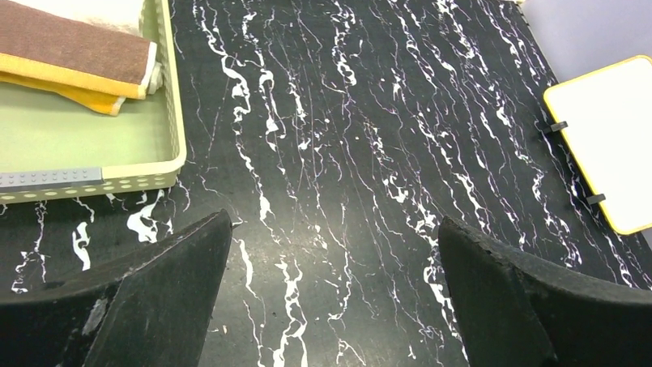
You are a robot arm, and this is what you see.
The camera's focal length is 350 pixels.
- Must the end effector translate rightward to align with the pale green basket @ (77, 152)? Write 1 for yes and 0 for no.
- 0
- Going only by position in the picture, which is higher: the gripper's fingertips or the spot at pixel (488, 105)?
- the spot at pixel (488, 105)
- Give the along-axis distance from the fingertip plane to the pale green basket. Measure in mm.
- 158 mm
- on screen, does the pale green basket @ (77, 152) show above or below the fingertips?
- above
